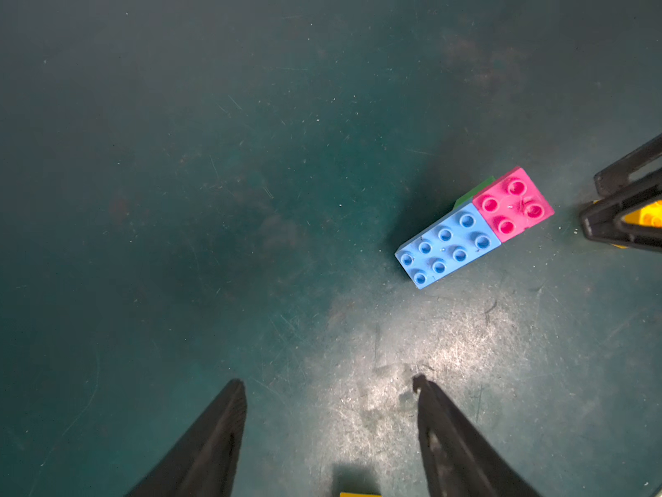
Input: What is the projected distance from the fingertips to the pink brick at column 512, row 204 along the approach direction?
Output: 90 millimeters
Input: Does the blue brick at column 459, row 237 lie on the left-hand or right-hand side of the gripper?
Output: Right
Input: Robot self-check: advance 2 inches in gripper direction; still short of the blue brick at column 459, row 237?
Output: Yes
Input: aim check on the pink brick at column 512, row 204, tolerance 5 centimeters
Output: No
